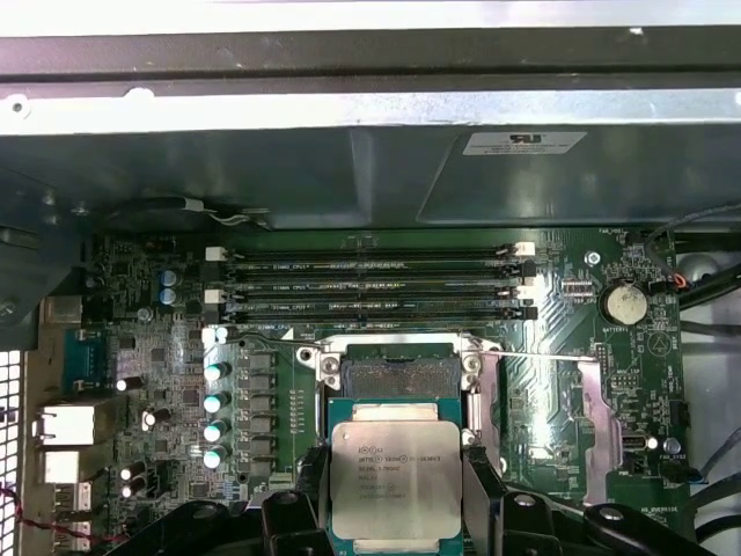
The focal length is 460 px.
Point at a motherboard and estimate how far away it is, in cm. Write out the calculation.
Position in the image: (536, 336)
Edge pixels: (65, 381), (681, 379)
Span in the image = √((681 − 65)² + (381 − 379)²) = 616 px
Real span ≈ 30.6 cm
Depth = focal length × real span / span in the image = 460 × 30.6 / 616 = 22.9 cm
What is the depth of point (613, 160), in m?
0.14
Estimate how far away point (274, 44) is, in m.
0.09
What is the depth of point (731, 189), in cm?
17.2
